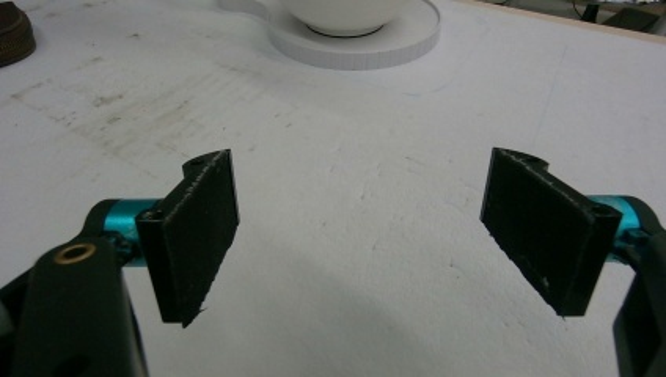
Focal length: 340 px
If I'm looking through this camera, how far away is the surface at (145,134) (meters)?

0.231 meters.

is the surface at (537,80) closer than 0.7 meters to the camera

Yes.

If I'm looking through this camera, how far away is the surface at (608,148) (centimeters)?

21.4 centimeters.

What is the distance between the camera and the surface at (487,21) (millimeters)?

346 millimeters.

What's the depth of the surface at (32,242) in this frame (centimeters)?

17.3 centimeters.

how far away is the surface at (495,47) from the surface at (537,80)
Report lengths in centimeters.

5.9 centimeters.

